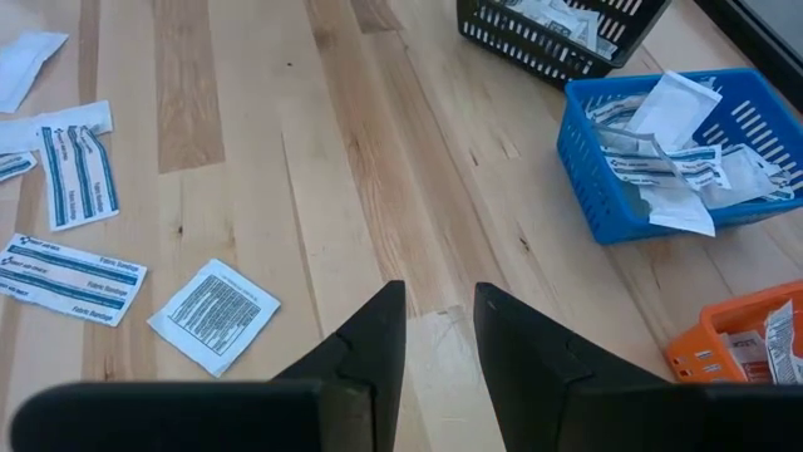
What forward distance along the approach axis separates the fingertips from the small white packet at column 210, row 320?
1: 104mm 2: 63mm
1: 104mm
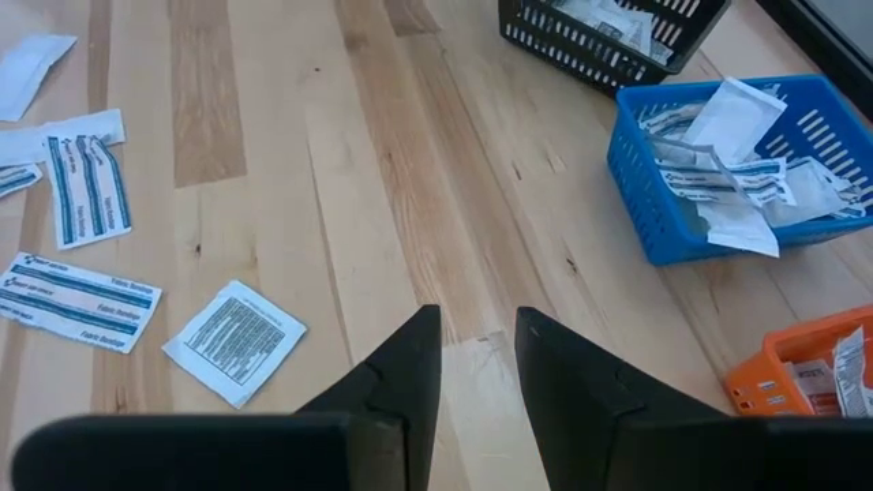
What forward distance along the approach axis separates the fingertips from the small white packet at column 232, row 347?
1: 170mm 2: 105mm
2: 105mm
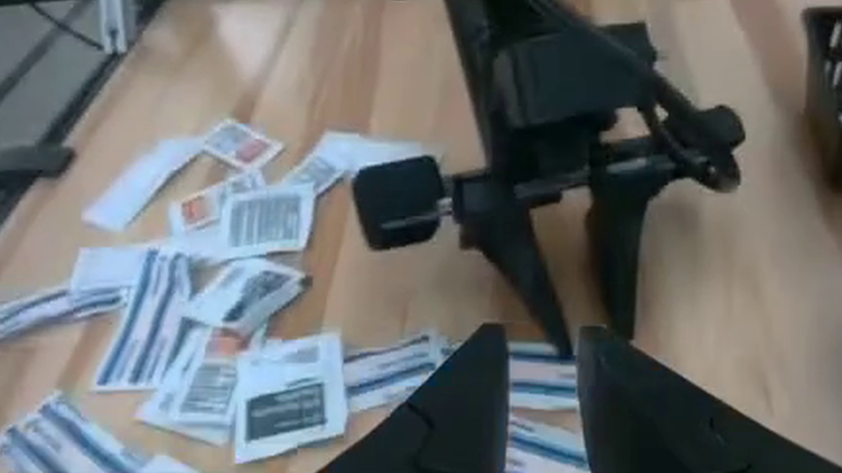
What forward distance along the approach axis separates the fingertips from the blue-striped packet at column 149, row 334?
1: 193mm 2: 110mm
1: 193mm
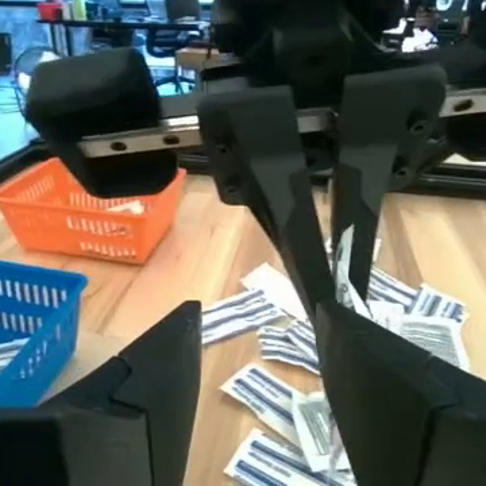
What forward distance along the approach axis separates the fingertips from the blue-striped packet at column 259, row 390?
1: 131mm 2: 64mm 3: 269mm 4: 31mm
1: 131mm
